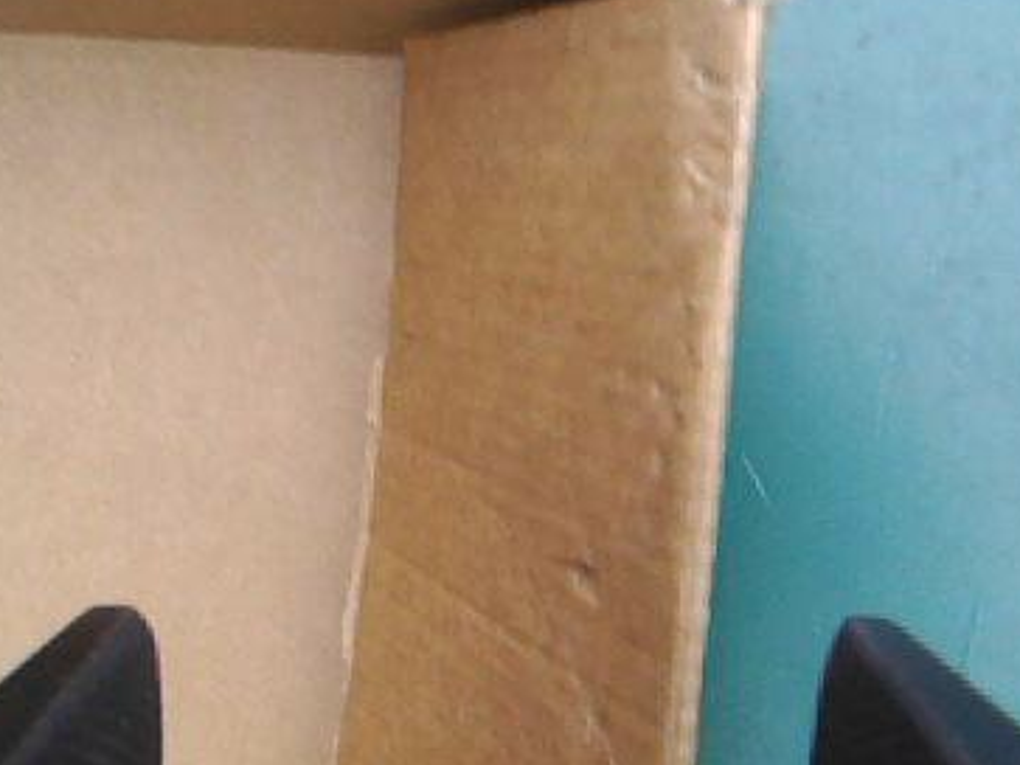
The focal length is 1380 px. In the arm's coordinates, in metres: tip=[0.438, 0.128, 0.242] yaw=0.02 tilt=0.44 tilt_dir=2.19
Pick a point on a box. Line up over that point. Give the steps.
Box: at (223, 248)
Where the gripper would land: (675, 507)
Offset right in the image ≈ -0.095 m
Offset up in the image ≈ 0.050 m
Image right, in the arm's axes = (cos(yaw), sin(yaw)) = (cos(0.02), sin(0.02)) = (1.000, 0.020)
Image up, in the arm's axes = (-sin(yaw), cos(yaw)) = (-0.020, 1.000)
Move = offset right × image right + offset up × image up = -0.095 × (1.000, 0.020) + 0.050 × (-0.020, 1.000) = (-0.096, 0.048) m
Target = tip + move = (0.438, 0.128) + (-0.096, 0.048) = (0.342, 0.176) m
Length of the move = √((-0.096)² + 0.048²) = 0.107 m
Lined up before moving (within 0.02 m)? 0.107 ≥ 0.02, so no
